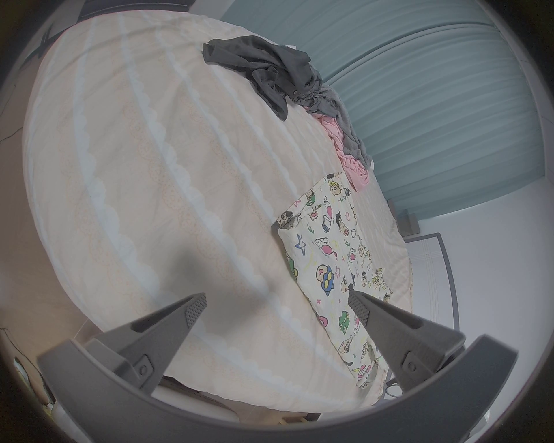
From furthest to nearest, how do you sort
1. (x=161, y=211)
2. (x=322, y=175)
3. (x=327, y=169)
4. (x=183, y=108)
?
(x=327, y=169), (x=322, y=175), (x=183, y=108), (x=161, y=211)

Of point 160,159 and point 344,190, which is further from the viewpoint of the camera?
point 344,190

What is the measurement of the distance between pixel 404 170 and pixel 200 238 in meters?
1.747

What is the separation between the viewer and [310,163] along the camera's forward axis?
0.316m

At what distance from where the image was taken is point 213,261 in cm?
13.4

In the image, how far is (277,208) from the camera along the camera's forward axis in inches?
8.41

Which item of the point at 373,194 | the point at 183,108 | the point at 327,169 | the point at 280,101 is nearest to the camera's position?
the point at 183,108

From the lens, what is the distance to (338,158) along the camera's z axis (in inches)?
18.68

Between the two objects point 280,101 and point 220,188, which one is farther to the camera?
point 280,101

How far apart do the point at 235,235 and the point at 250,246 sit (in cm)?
2.2

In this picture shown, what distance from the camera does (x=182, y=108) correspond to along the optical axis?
0.463 feet

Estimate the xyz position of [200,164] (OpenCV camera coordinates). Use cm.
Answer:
(-8.3, -6.2, 14.7)

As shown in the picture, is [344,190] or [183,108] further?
[344,190]

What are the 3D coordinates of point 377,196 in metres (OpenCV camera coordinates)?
(0.665, -0.164, 0.860)

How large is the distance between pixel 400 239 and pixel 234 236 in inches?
46.40

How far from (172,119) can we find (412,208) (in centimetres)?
207.7

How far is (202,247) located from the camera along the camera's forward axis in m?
0.131

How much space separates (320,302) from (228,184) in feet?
0.666

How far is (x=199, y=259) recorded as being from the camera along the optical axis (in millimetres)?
126

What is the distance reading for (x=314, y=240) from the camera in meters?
0.241

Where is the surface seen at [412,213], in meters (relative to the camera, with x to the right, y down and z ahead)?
(1.602, -0.096, 1.369)

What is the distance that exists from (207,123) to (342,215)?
0.346 meters

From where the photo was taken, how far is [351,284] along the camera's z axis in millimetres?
287
